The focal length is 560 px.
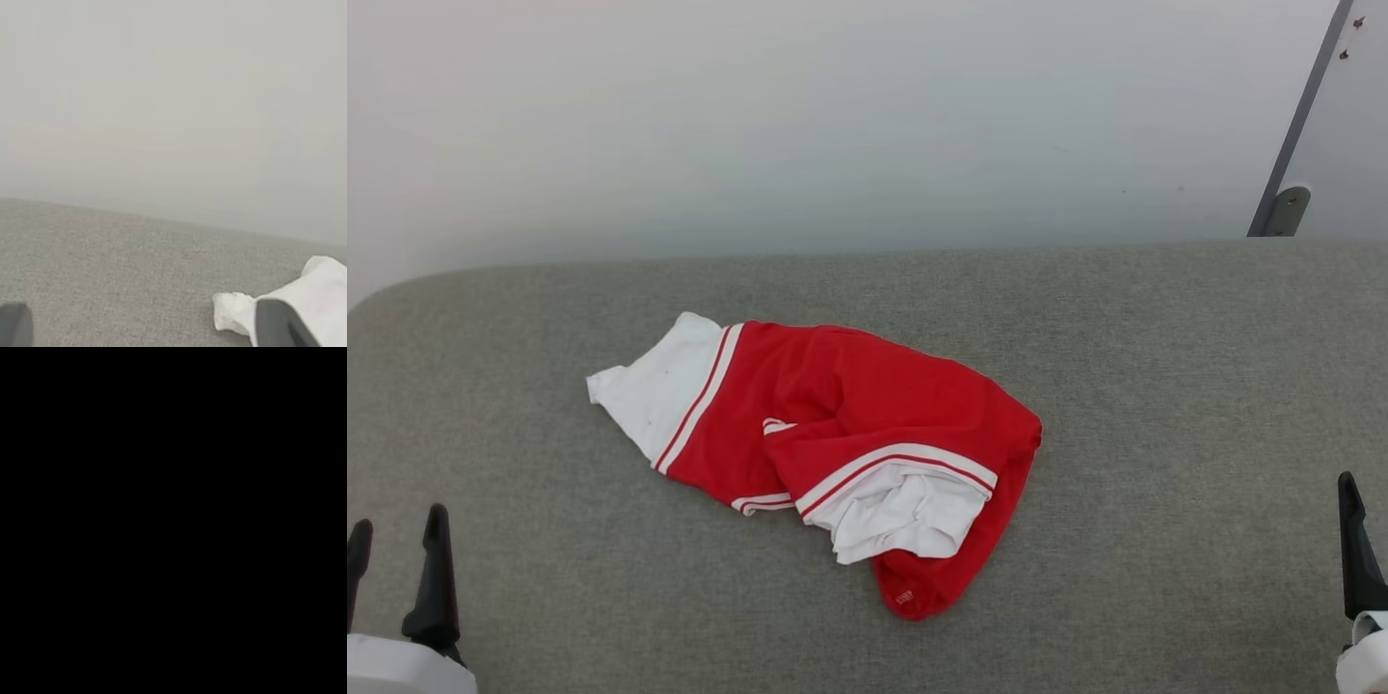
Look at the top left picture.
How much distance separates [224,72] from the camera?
1.899 ft

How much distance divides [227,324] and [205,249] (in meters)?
0.106

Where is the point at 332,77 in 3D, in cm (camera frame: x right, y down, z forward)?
(16.0, -9.5, 57.7)

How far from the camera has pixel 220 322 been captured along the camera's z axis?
34.5 centimetres

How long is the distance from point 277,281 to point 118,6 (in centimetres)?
31.0

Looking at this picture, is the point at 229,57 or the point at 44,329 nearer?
the point at 44,329

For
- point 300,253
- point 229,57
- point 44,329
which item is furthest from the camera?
point 229,57

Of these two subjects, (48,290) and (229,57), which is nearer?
(48,290)

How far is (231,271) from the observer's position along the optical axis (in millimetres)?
412

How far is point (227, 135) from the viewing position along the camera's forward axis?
60.5cm

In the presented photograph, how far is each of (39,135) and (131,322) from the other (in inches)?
12.55

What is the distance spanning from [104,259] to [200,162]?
0.750 ft

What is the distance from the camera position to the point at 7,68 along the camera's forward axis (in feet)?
1.912

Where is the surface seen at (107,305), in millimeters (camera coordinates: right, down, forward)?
(-42, 86, 362)

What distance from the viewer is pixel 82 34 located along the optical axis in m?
0.568

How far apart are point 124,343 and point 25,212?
0.644ft

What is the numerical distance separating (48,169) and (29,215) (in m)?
0.153

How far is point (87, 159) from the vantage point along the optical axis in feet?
2.035

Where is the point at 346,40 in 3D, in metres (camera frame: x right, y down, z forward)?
(0.169, -0.128, 0.563)

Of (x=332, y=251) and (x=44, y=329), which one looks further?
(x=332, y=251)

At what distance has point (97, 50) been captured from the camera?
57.3 centimetres

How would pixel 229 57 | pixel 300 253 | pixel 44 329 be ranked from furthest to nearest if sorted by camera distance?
pixel 229 57 > pixel 300 253 > pixel 44 329

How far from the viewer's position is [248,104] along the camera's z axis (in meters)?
0.591
